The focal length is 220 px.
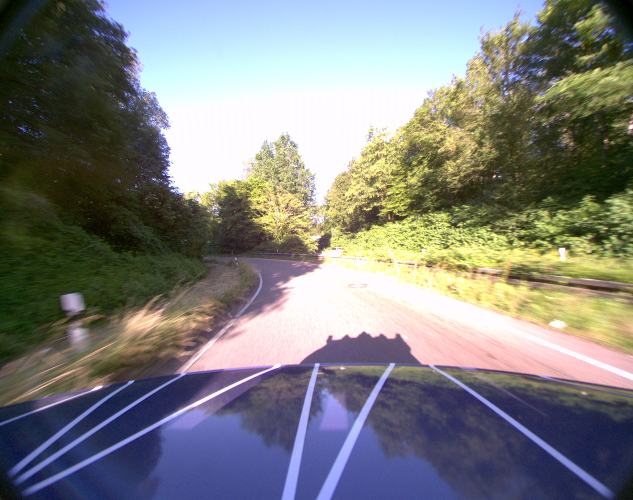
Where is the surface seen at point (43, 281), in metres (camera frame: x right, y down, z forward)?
(-7.36, 0.79, 5.96)

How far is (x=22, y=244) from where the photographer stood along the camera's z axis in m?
6.36

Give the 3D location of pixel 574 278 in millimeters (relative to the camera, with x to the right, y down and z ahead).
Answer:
(4922, 507, 4260)

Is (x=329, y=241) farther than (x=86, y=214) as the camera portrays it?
Yes

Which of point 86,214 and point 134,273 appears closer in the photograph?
point 134,273

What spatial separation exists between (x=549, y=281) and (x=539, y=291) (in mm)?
314

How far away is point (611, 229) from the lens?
11743 millimetres

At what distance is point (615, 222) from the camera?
11.3 meters

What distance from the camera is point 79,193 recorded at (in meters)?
11.8

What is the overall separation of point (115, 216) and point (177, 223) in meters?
4.87

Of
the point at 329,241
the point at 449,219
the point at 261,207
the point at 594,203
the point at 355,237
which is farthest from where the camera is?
the point at 329,241

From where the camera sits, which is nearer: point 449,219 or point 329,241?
point 449,219

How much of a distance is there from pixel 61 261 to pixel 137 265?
1877mm

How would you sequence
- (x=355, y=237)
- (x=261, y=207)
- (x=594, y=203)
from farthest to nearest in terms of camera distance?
1. (x=355, y=237)
2. (x=261, y=207)
3. (x=594, y=203)

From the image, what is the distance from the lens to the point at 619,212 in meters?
11.2

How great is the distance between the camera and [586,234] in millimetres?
12875

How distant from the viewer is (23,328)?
4446 millimetres

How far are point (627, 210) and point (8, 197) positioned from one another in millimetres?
24774

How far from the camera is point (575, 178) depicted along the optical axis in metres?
19.2

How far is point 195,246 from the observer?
63.4ft

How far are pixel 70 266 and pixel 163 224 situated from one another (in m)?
11.3

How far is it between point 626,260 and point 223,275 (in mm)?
22995

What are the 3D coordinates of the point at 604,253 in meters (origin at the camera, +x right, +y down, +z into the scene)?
(15.28, 0.07, 11.84)
